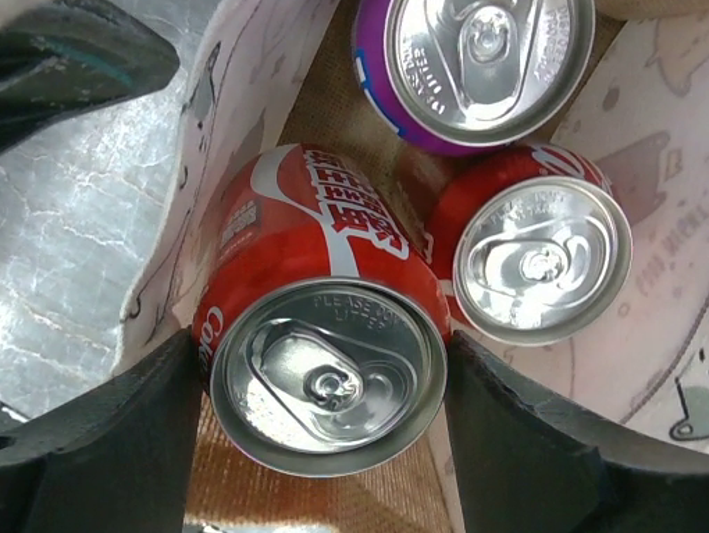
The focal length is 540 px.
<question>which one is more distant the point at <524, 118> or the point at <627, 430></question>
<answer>point at <524, 118></answer>
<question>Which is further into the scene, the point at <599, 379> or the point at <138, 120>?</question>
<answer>point at <138, 120></answer>
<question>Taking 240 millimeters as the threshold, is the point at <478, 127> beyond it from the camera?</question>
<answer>no</answer>
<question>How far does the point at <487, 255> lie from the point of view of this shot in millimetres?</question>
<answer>161</answer>
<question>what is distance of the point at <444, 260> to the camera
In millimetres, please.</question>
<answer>166</answer>
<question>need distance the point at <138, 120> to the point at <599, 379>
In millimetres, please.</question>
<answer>223</answer>
